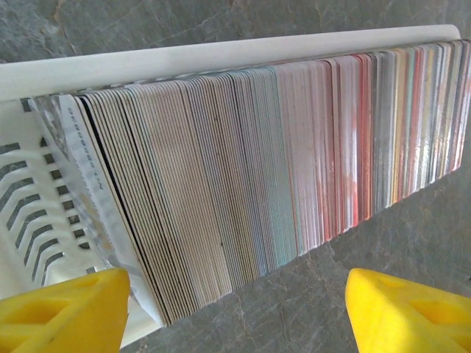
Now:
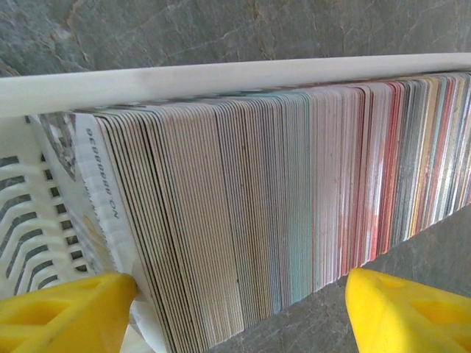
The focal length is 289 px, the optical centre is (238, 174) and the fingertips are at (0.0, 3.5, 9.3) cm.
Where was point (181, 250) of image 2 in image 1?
[164, 214]
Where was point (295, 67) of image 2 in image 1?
[265, 45]
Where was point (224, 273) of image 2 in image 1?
[207, 238]
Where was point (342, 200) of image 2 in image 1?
[318, 167]
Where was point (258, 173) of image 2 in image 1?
[232, 141]
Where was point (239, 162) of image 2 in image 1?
[213, 132]
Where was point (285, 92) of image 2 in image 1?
[255, 67]
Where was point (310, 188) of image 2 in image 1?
[285, 155]
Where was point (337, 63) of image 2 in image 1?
[307, 40]
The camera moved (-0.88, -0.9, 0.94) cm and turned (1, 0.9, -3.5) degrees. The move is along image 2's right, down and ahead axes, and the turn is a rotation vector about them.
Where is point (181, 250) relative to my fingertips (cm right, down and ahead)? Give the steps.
Same point in image 1: (164, 214)
Lens distortion: small
Corrected for the turn = (164, 214) rotated by (-1, -0.9, 3.5) degrees = (156, 215)
Shift in y = 215 − 250 = -35 px
Pixels from centre = 215 − 174 = 41 px
Depth = (focal length × move down − pixels from centre × move ahead) / shift = (289 × (-0.9) − 41 × 0.94) / (-35) = (-260.1 − 38.54) / (-35) = -298.64 / (-35) = 8.5 cm
Right of the camera = (x − centre x) × depth / focal length = (181 − 238) × 8.5 / 289 = -1.7 cm
Down from the camera = (y − centre y) × depth / focal length = (250 − 174) × 8.5 / 289 = 2.2 cm
Offset = (right, down, depth) − fingertips = (-1.7, 2.2, 8.5) − (0.0, 3.5, 9.3) = (-1.7, -1.3, -0.8) cm
Between the fingers? maybe
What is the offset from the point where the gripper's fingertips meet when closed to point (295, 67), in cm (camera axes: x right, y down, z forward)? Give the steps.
Same point in image 1: (265, 45)
Lens distortion: small
Corrected for the turn = (265, 45) rotated by (-1, -0.9, 3.5) degrees = (268, 53)
Shift in x = 268 − 295 = -27 px
Pixels from centre = 268 − 238 = 30 px
Depth = (focal length × move right − pixels from centre × move ahead) / shift = (289 × (-0.88) − 30 × 0.94) / (-27) = (-254.32 − 28.2) / (-27) = -282.52 / (-27) = 10.5 cm
Right of the camera = (x − centre x) × depth / focal length = (295 − 238) × 10.5 / 289 = 2.1 cm
Down from the camera = (y − centre y) × depth / focal length = (67 − 174) × 10.5 / 289 = -3.9 cm
Offset = (right, down, depth) − fingertips = (2.1, -3.9, 10.5) − (0.0, 3.5, 9.3) = (2.1, -7.4, 1.2) cm
Between the fingers? no
